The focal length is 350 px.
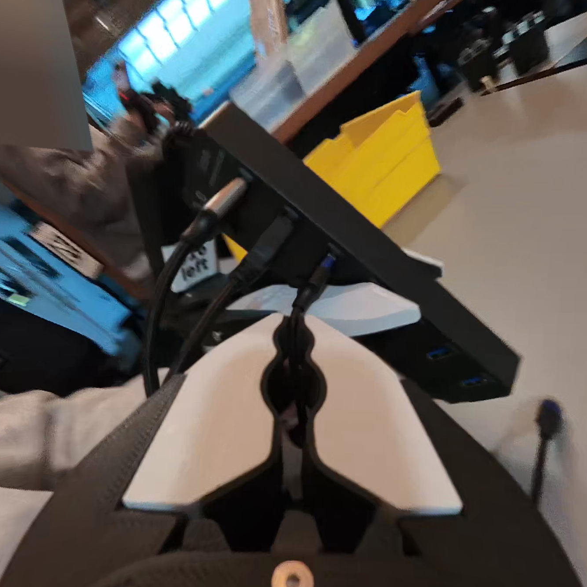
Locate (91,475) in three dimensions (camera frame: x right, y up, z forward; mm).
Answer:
(-39, -36, 65)

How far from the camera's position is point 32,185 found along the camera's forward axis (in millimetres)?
980

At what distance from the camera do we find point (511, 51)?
1.915 ft

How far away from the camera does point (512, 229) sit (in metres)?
0.322

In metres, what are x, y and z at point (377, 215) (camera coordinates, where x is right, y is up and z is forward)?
(0.112, 0.097, 0.487)

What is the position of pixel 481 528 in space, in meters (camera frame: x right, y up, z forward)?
(0.033, -0.041, 0.056)

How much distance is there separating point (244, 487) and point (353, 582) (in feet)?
0.085

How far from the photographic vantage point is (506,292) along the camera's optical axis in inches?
10.58

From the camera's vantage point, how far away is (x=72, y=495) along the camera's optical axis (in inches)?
2.41

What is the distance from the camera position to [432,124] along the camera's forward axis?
26.69 inches

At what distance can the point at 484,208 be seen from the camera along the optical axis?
377 millimetres

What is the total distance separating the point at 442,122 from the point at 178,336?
23.09 inches

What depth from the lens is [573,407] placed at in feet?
0.582

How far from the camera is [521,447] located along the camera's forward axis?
177 millimetres

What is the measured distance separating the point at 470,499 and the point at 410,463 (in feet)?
0.040
